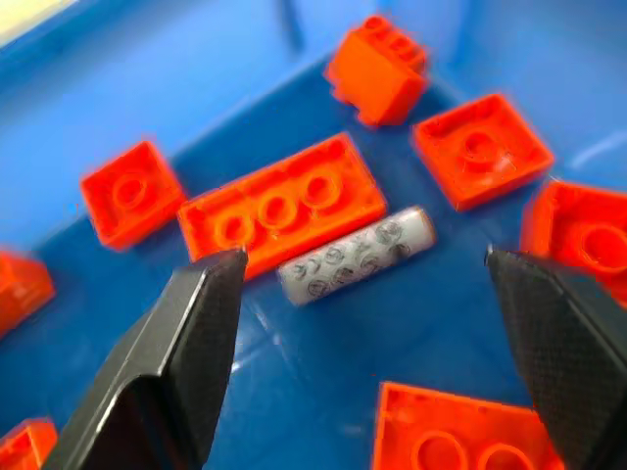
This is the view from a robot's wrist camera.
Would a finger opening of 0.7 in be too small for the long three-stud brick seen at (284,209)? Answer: Yes.
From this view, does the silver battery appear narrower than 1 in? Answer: Yes.
